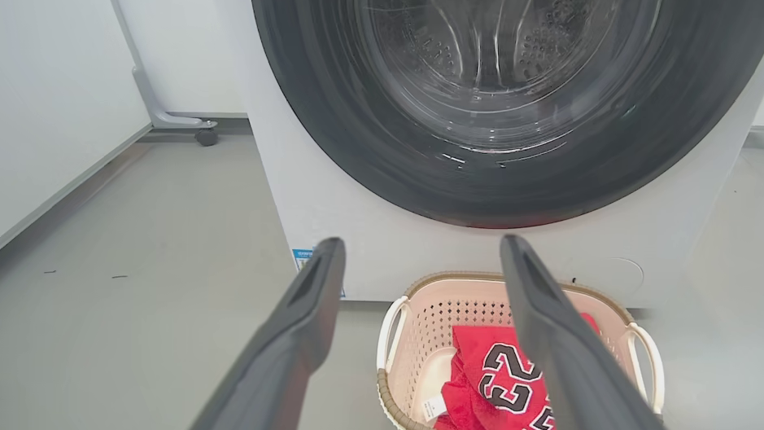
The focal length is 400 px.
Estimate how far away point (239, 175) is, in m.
1.05
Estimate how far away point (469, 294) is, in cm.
54.9
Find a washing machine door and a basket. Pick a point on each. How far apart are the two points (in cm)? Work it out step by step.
Washing machine door: at (709, 55), depth ≈ 35.2 cm
Basket: at (417, 348), depth ≈ 55.0 cm
Offset across the image ≈ 42.1 cm
Depth offset = 55.0 - 35.2 = 19.8 cm
Distance = √(offset across the image² + depth offset²) = √(42.1² + 19.8²) = 46.5 cm
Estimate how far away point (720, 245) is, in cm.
78.4
